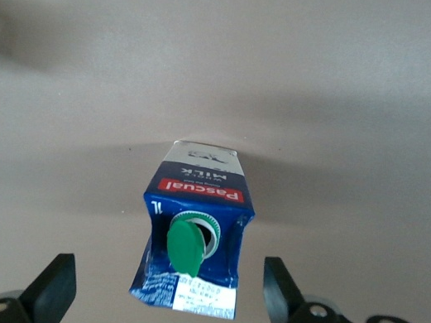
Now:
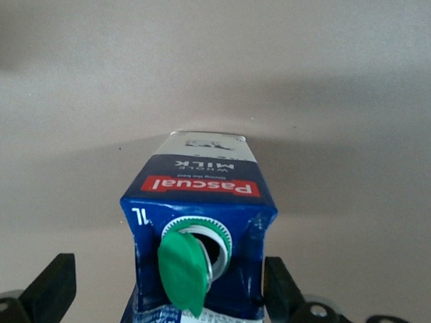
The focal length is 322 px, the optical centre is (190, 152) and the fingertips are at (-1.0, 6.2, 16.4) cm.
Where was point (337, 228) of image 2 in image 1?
[307, 237]
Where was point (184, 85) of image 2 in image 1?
[191, 103]
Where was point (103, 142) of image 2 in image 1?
[116, 142]
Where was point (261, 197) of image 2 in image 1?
[245, 203]
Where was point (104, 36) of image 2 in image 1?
[129, 53]
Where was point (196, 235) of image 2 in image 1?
[197, 224]
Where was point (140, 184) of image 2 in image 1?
[156, 184]
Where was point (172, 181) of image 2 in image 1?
[180, 184]
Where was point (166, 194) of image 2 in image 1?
[176, 193]
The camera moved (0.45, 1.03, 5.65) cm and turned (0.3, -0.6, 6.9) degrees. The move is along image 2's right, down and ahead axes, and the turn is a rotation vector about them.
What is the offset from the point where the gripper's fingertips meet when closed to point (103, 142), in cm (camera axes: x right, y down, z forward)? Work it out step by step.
Same point in image 1: (116, 142)
Lens distortion: small
Without the rotation = (116, 142) rotated by (-0.3, 0.6, -6.9) degrees = (119, 152)
Shift in x = 119 - 103 = 16 px
Pixels from centre = 119 - 190 = -71 px
Depth = (focal length * move right - pixels from centre * move ahead) / shift = (322 * 0.45 - (-71) * 5.65) / 16 = (144.9 - (-401.15)) / 16 = 546.05 / 16 = 34.1 cm
Right of the camera = (x - centre x) * depth / focal length = (103 - 190) * 34.1 / 322 = -9.2 cm
Down from the camera = (y - centre y) * depth / focal length = (142 - 152) * 34.1 / 322 = -1.1 cm
From the fingertips = (right, down, depth) - fingertips = (-9.2, -1.1, 34.1) - (-1.0, 6.2, 16.4) = (-8.2, -7.3, 17.7) cm
If I closed now, would that point be between the fingertips? no
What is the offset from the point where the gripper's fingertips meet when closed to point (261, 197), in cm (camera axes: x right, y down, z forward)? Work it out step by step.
Same point in image 1: (245, 203)
Lens distortion: small
Without the rotation = (245, 203) rotated by (-0.3, 0.6, -6.9) degrees = (254, 198)
Shift in x = 254 - 261 = -7 px, too small to triangulate
Estimated depth: about 14.8 cm
Right of the camera = (x - centre x) * depth / focal length = (261 - 190) * 14.8 / 322 = 3.3 cm
Down from the camera = (y - centre y) * depth / focal length = (197 - 152) * 14.8 / 322 = 2.1 cm
From the fingertips = (right, down, depth) - fingertips = (3.3, 2.1, 14.8) - (-1.0, 6.2, 16.4) = (4.3, -4.1, -1.6) cm
If I closed now, would that point be between the fingertips? no
